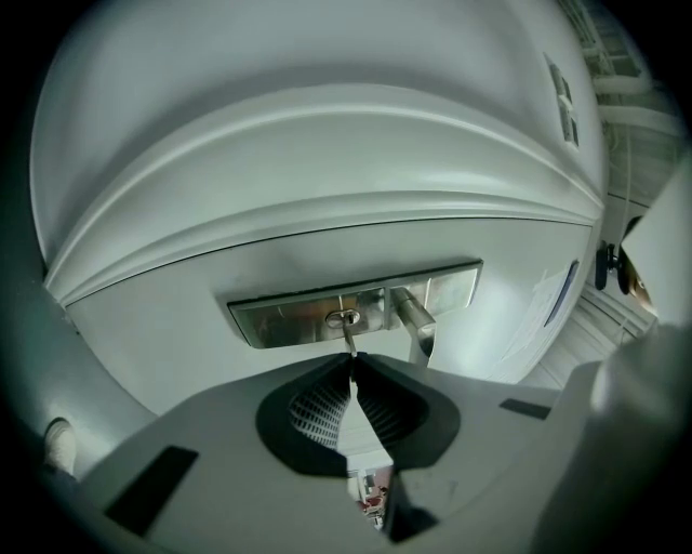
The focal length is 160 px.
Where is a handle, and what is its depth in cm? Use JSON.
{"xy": [418, 321], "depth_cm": 14.9}
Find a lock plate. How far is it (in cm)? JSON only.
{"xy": [282, 319], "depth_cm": 17.2}
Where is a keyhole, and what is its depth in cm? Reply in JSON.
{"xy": [349, 318], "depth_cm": 17.9}
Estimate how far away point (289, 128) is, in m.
0.085
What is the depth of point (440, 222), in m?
0.158
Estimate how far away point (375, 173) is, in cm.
11.6
